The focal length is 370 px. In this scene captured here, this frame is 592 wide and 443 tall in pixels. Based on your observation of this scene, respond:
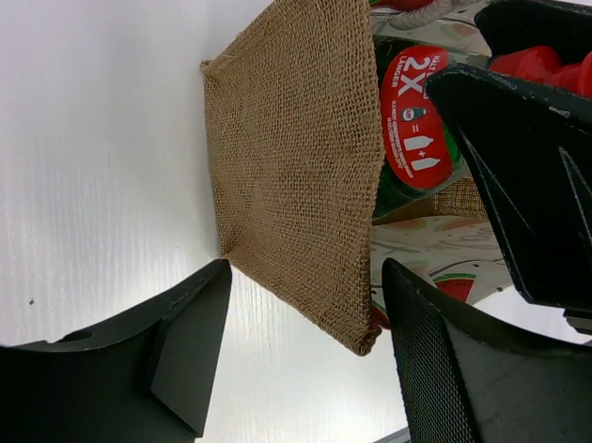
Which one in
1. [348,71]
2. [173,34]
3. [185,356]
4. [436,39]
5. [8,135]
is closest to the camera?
[185,356]

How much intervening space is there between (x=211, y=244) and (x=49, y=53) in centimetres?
14.6

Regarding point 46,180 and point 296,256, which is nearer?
point 296,256

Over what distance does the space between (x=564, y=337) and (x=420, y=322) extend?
573 millimetres

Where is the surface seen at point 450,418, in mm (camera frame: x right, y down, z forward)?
(33, 43, 78)

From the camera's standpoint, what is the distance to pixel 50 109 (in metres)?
0.206

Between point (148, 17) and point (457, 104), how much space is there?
0.673ft

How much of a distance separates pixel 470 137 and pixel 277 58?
4.03 inches

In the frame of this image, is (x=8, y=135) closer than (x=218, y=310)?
No

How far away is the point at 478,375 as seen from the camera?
6.5cm

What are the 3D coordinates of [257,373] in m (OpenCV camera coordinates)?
(-0.031, 0.120, 0.290)

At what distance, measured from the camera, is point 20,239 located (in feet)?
0.678

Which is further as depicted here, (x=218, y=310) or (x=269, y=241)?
(x=269, y=241)

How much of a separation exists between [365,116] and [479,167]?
0.132 feet

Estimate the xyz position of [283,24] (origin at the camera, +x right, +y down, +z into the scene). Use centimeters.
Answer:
(-0.5, -8.2, 15.2)

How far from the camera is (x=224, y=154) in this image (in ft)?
0.754

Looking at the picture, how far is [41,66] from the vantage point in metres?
0.202

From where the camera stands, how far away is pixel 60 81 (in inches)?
8.14

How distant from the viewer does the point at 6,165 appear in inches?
7.87

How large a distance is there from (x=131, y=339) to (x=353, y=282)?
0.081 metres

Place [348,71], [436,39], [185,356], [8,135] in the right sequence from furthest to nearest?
[8,135]
[436,39]
[348,71]
[185,356]

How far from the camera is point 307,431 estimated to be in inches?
12.66

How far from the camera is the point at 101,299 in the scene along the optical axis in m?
0.230
